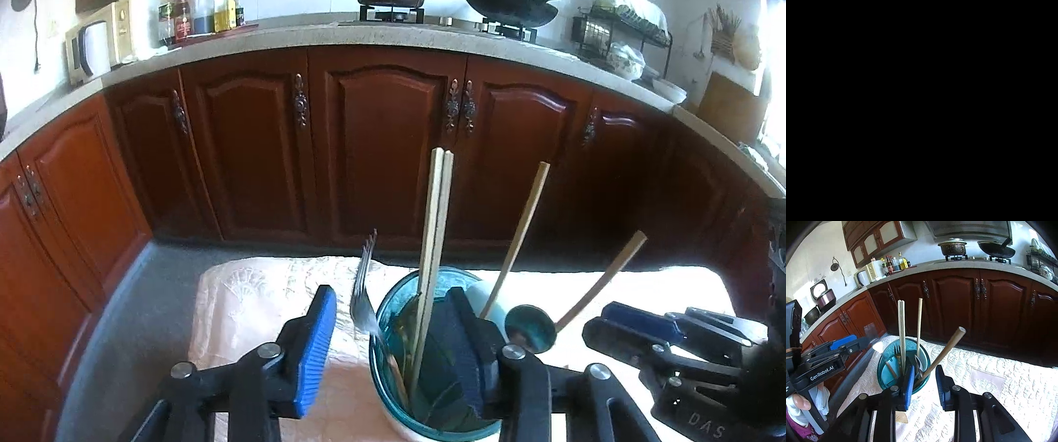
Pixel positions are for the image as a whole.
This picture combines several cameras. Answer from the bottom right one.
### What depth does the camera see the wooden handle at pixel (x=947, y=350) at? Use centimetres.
~13 cm

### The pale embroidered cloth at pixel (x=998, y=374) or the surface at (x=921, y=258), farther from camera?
the surface at (x=921, y=258)

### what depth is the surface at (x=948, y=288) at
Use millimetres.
~685 mm

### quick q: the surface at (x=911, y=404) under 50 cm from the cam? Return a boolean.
true

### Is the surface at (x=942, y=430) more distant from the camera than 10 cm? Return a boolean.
true

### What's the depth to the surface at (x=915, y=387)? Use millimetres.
~182 mm

